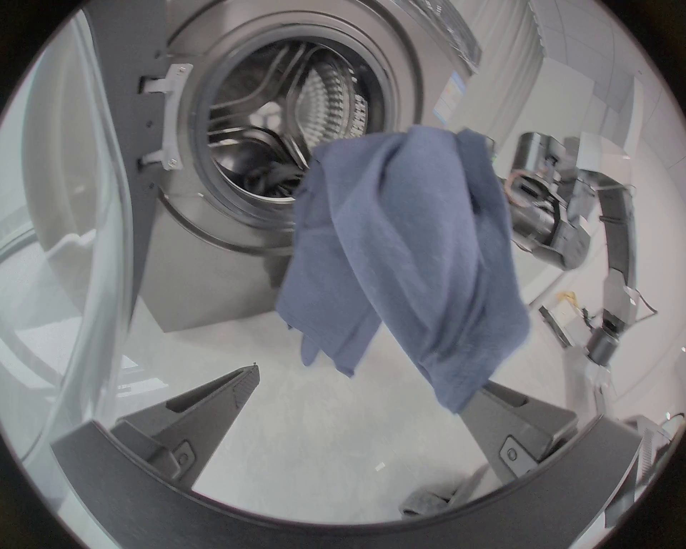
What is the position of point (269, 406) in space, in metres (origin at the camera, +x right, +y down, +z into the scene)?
(-0.161, 0.298, 0.344)

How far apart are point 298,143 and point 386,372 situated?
0.730 meters

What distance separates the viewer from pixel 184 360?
0.330 meters

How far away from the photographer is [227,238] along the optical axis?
0.927ft

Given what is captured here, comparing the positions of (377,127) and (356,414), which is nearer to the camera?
(377,127)

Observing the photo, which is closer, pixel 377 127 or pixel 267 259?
pixel 377 127

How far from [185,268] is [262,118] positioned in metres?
0.405

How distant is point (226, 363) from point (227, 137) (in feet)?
1.848

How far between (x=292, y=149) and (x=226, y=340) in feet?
1.833

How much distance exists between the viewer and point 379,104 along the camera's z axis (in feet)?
0.795

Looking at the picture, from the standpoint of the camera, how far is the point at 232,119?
12.98 inches

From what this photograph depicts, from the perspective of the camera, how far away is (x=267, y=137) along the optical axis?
0.411 metres

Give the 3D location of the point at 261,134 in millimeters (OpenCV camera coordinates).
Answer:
(-214, -369, 397)

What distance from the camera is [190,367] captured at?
12.86 inches

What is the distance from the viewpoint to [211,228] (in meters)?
0.254

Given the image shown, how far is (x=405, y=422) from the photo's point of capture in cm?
41.0

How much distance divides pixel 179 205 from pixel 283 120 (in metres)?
0.374

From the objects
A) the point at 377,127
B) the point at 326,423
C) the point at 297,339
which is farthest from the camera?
the point at 297,339

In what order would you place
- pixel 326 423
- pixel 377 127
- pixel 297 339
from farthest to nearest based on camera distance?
pixel 297 339 → pixel 326 423 → pixel 377 127

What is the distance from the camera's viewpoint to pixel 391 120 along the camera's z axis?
0.263 metres

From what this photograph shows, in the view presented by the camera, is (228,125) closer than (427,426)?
Yes

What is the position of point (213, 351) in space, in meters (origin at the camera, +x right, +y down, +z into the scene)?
(-0.314, 0.190, 0.379)

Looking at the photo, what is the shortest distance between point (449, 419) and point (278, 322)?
24.35 inches
